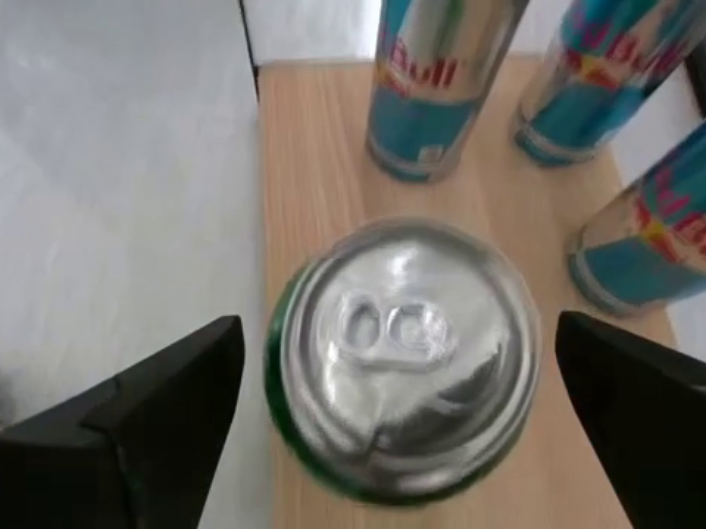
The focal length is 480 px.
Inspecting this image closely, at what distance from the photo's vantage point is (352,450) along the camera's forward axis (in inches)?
3.57

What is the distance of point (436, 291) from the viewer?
0.332 feet

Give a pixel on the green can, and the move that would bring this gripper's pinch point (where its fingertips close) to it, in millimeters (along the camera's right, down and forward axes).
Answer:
(400, 353), offset (-2, -1, -14)

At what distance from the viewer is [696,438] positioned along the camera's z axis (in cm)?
6.7

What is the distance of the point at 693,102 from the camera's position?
34.0 centimetres

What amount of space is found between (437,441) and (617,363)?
1.39 inches

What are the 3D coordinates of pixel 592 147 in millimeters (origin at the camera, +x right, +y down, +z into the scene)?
(121, -59, 239)

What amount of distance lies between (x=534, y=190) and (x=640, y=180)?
0.228 ft

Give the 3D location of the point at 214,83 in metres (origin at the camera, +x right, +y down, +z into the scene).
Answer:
(-0.096, -0.125, 0.329)

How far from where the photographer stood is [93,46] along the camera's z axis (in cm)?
33.6

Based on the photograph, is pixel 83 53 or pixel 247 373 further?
pixel 83 53

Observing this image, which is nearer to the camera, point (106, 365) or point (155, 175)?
point (106, 365)

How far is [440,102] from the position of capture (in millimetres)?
189

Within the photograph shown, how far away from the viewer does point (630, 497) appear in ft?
0.270

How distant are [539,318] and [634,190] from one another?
72 mm

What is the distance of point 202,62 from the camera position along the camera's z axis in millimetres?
336

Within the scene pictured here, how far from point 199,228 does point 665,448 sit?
10.27 inches

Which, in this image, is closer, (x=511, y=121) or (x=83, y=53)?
(x=511, y=121)
